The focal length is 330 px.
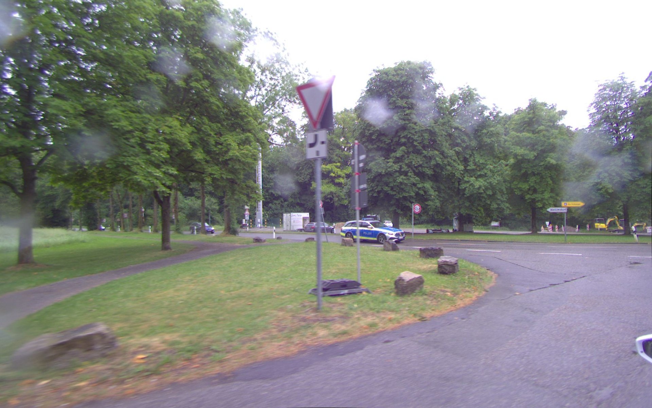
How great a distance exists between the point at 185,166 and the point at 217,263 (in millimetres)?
10729

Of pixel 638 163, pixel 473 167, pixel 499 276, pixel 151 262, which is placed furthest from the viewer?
pixel 473 167

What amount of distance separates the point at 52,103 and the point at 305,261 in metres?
10.5

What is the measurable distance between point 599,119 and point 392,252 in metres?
28.4

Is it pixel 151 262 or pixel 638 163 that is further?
pixel 638 163

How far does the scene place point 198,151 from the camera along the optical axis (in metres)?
17.5

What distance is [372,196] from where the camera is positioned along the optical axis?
101 ft

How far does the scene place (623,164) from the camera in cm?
2833

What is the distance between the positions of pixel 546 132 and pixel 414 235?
51.4 ft

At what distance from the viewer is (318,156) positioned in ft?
16.6

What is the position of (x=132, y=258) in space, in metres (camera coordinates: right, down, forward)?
(-8.45, 2.15, 14.41)

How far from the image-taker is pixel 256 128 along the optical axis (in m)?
21.1

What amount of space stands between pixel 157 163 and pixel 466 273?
14.8m

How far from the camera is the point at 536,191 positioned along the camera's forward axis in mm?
30569

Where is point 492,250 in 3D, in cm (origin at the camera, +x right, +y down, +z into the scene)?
(731, 187, 1488)

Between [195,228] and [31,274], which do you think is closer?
[31,274]

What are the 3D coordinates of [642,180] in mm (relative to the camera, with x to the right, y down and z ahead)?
(25819, -2081, 27510)

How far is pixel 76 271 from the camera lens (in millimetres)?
10929

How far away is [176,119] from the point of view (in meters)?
16.9

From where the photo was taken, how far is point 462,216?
124 feet

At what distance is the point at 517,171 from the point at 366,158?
14.4 metres

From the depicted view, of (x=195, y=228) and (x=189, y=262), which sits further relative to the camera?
(x=195, y=228)

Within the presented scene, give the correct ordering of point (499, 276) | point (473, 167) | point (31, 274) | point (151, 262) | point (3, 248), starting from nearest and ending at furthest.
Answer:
point (499, 276) < point (31, 274) < point (151, 262) < point (3, 248) < point (473, 167)
